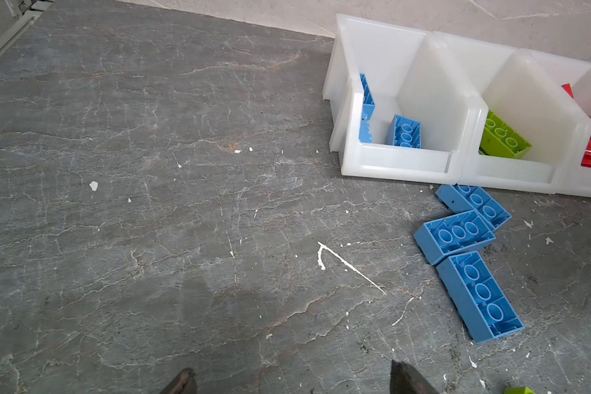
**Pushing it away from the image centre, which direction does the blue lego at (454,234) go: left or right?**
Right.

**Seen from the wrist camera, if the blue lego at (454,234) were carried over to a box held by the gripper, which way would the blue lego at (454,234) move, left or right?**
Left.

